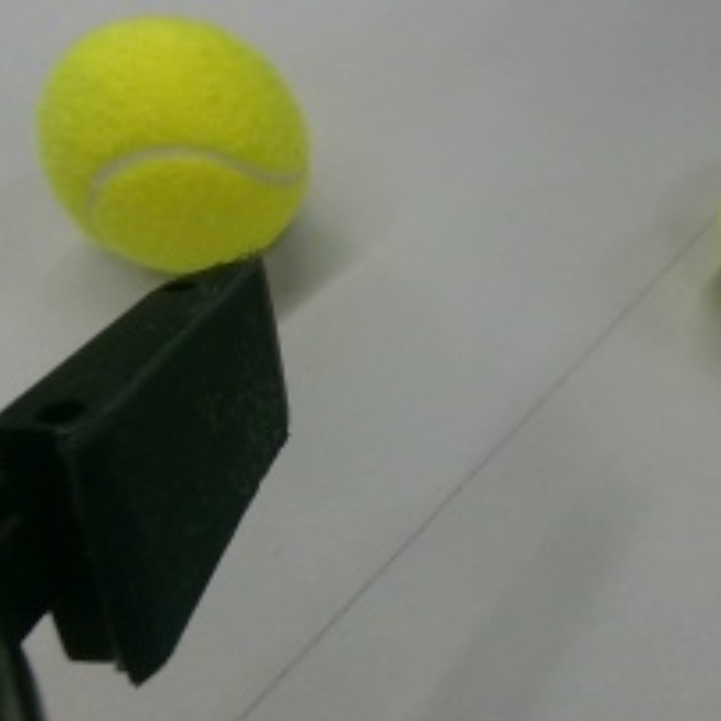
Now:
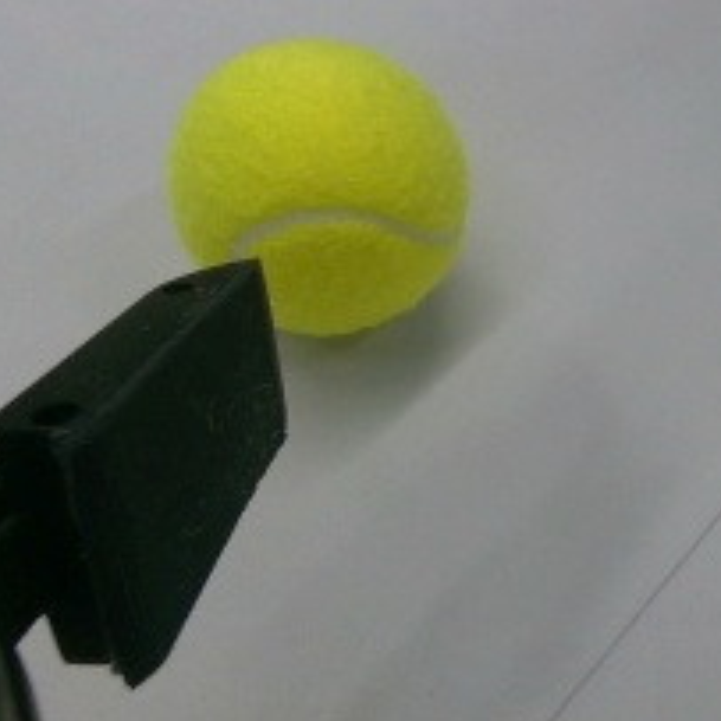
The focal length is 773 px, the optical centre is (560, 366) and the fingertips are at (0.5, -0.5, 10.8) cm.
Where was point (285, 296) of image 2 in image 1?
[141, 225]
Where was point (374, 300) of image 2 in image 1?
[221, 231]
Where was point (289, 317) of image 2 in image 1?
[148, 249]
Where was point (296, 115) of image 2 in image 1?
[141, 69]
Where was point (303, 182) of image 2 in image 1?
[148, 123]
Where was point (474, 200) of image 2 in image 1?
[313, 154]
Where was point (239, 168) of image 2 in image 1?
[93, 114]
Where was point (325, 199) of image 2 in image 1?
[168, 137]
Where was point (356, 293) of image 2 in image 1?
[204, 222]
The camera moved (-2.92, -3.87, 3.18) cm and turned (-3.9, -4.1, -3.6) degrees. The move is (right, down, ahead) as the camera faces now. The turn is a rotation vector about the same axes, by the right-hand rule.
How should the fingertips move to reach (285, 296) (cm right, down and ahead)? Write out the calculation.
Match in image 1: (141, 225)
Lens distortion: small
With the camera's turn undone = (141, 225) rotated by (3.9, 4.1, 3.6) degrees = (215, 152)
Disparity in y = 152 - 296 = -144 px
Pixels from centre = 152 - 366 = -214 px
Depth = (focal length * move down - pixels from centre * move ahead) / disparity = (773 * (-3.87) - (-214) * 3.18) / (-144) = (-2991.51 - (-680.52)) / (-144) = -2310.99 / (-144) = 16.0 cm
Right of the camera = (x - centre x) * depth / focal length = (285 - 560) * 16.0 / 773 = -5.7 cm
Down from the camera = (y - centre y) * depth / focal length = (296 - 366) * 16.0 / 773 = -1.4 cm
Offset = (right, down, depth) - fingertips = (-5.7, -1.4, 16.0) - (0.5, -0.5, 10.8) = (-6.2, -0.9, 5.2) cm
Between the fingers? no
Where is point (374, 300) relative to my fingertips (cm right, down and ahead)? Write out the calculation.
Match in image 1: (221, 231)
Lens distortion: small
With the camera's turn undone = (221, 231) rotated by (3.9, 4.1, 3.6) degrees = (291, 161)
Disparity in y = 161 - 300 = -139 px
Pixels from centre = 161 - 366 = -205 px
Depth = (focal length * move down - pixels from centre * move ahead) / disparity = (773 * (-3.87) - (-205) * 3.18) / (-139) = (-2991.51 - (-651.9)) / (-139) = -2339.61 / (-139) = 16.8 cm
Right of the camera = (x - centre x) * depth / focal length = (374 - 560) * 16.8 / 773 = -4.0 cm
Down from the camera = (y - centre y) * depth / focal length = (300 - 366) * 16.8 / 773 = -1.4 cm
Offset = (right, down, depth) - fingertips = (-4.0, -1.4, 16.8) - (0.5, -0.5, 10.8) = (-4.5, -0.9, 6.0) cm
Between the fingers? no
